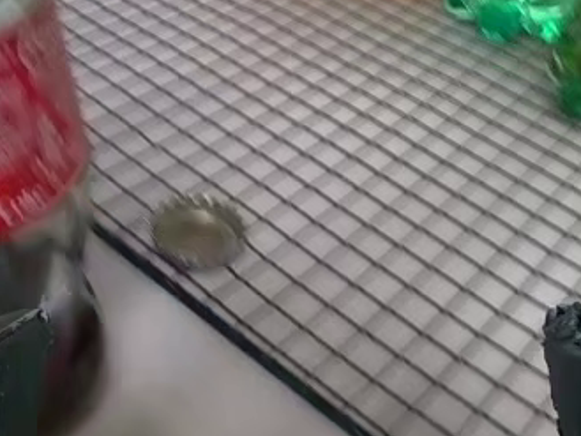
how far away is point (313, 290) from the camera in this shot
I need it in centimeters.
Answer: Roughly 20.9 cm from the viewpoint.
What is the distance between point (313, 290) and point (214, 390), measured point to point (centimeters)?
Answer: My estimate is 4.7 cm.
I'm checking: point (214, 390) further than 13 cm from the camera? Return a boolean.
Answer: True
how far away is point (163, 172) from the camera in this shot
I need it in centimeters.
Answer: Approximately 23.5 cm.
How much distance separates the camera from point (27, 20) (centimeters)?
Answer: Looks like 10.8 cm.
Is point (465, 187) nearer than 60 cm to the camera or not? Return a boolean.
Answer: True
